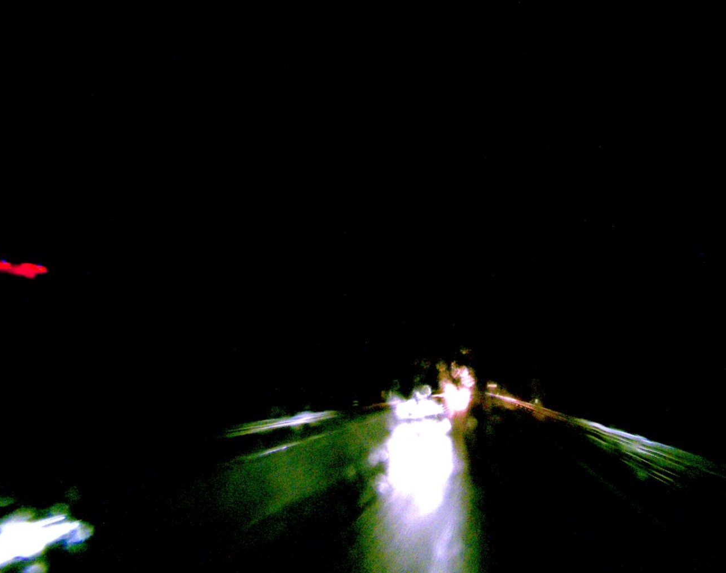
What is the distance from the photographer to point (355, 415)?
26208 millimetres

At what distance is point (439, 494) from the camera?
7559 millimetres

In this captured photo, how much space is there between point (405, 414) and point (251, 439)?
20.2m

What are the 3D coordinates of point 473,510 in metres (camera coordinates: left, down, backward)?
(-1.33, 2.73, -6.40)

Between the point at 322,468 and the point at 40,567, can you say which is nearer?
the point at 40,567

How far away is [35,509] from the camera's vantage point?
156 inches

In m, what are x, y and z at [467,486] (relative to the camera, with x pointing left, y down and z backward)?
(-1.55, 3.02, -7.99)

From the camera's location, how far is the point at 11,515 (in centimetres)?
391

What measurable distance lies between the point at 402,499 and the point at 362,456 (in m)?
5.68

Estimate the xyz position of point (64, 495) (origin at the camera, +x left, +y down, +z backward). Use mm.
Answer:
(2032, 1448, -4137)

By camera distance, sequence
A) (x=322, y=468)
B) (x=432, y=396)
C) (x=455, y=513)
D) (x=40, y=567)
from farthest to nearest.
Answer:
(x=432, y=396) > (x=322, y=468) > (x=455, y=513) > (x=40, y=567)

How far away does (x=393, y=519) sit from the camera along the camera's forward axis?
6.31 metres

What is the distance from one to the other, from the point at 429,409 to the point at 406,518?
66.2 feet

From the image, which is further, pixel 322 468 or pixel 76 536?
pixel 322 468

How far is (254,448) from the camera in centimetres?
645

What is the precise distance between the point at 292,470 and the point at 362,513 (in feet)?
3.73

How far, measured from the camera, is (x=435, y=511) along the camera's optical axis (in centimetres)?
661

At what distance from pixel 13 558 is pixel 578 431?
12.8 m

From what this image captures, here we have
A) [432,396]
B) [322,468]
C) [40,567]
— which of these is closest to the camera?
[40,567]

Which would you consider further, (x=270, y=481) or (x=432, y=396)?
(x=432, y=396)

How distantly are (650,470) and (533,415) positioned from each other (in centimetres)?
1811

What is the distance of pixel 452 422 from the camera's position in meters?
25.4

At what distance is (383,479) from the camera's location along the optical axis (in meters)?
9.20
